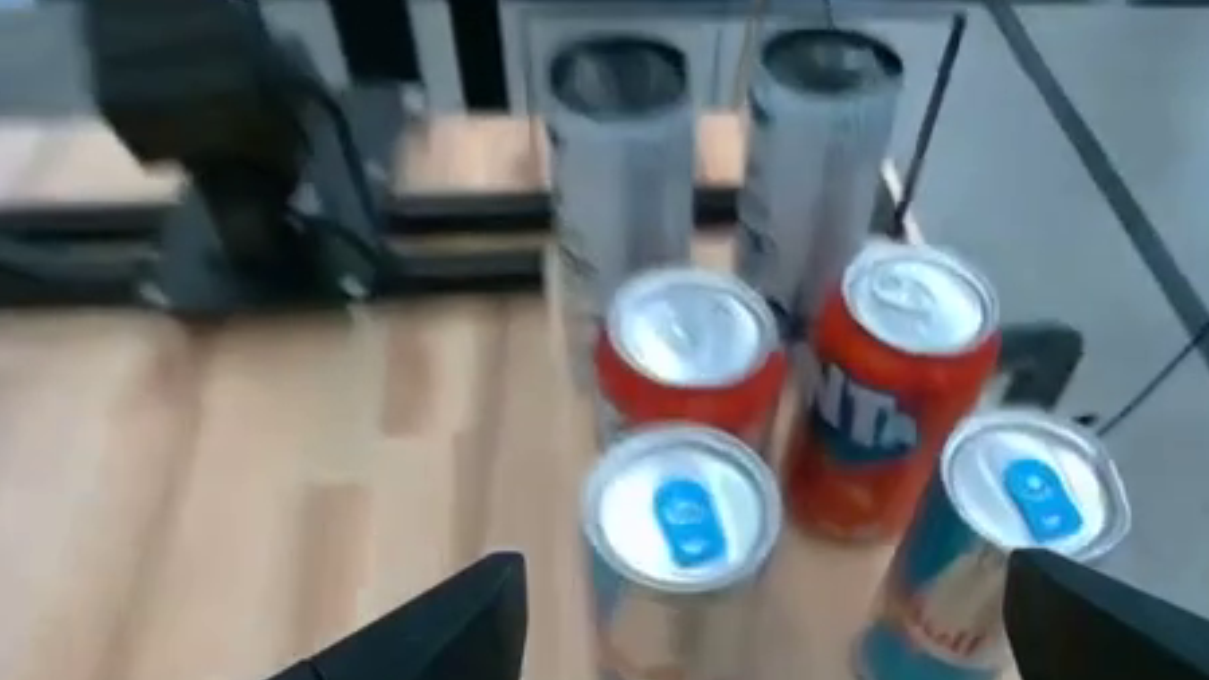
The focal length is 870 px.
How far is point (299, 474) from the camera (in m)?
0.439
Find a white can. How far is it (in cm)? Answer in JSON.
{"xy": [621, 108], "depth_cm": 30.4}
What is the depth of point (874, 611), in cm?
31.1
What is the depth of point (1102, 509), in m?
0.238
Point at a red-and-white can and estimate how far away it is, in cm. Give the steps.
Pixel: (686, 348)
Opposite edges: (594, 352), (785, 359)
Apparent span = √((785 − 594)² + (359 − 352)²) = 191 px
Physical span ≈ 6.2 cm
Depth = focal length × physical span ÷ apparent span = 870 × 6.2 ÷ 191 = 28.2 cm
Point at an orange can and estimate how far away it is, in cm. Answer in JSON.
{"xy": [906, 323], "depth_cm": 29.4}
